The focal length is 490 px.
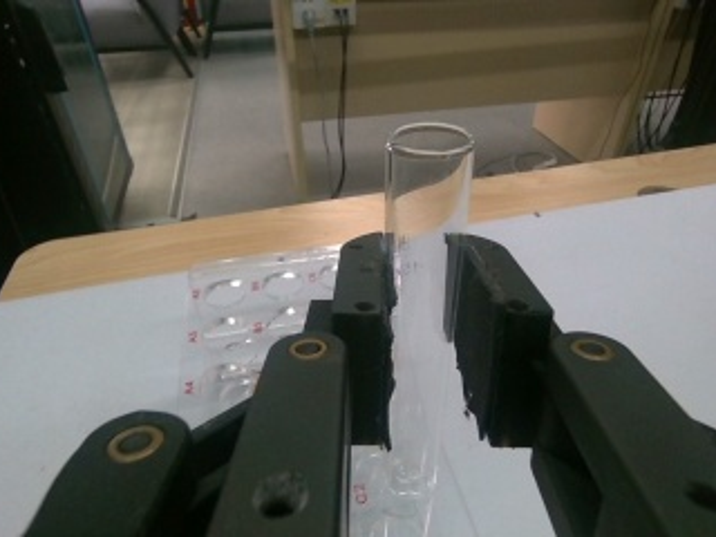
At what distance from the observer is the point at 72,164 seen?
1220 mm

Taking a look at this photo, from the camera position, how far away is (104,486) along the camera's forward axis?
0.052m

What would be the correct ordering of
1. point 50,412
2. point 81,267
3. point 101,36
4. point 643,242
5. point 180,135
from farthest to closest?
point 101,36 > point 180,135 > point 81,267 > point 643,242 > point 50,412

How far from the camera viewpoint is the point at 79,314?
0.979ft

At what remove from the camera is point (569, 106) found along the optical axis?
1.897 meters

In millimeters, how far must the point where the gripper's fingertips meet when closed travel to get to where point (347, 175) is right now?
1789

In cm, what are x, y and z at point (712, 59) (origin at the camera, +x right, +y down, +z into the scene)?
(90.1, -53.2, 120.4)

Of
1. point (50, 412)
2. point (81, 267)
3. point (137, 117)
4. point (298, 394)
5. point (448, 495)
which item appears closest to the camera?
point (298, 394)

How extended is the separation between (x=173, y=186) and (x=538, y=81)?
4.442 feet

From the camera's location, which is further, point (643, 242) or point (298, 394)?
point (643, 242)

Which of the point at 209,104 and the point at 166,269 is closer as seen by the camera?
the point at 166,269

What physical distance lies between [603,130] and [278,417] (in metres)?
1.934

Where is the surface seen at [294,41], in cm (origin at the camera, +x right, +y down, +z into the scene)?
(-17.5, -62.5, 133.6)

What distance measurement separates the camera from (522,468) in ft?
0.691

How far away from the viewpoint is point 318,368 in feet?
0.226

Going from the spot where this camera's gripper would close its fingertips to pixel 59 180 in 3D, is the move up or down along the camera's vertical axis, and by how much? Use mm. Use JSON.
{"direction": "up", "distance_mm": 216}

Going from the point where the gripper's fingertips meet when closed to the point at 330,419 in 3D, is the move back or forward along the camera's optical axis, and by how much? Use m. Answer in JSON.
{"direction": "back", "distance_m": 0.053}

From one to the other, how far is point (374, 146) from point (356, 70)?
27.38 inches

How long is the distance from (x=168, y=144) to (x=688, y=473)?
242.0 cm

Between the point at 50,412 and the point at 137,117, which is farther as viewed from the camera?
the point at 137,117

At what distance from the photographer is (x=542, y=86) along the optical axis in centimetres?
152.5

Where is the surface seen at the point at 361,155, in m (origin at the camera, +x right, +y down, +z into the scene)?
(0.014, -0.471, 2.026)

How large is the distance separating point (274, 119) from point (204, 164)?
53.7 centimetres

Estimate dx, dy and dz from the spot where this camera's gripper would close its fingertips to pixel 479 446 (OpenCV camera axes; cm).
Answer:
(4.3, 7.9, 10.9)

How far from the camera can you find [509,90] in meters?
1.519

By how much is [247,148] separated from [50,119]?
3.489ft

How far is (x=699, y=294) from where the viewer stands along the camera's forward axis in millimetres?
299
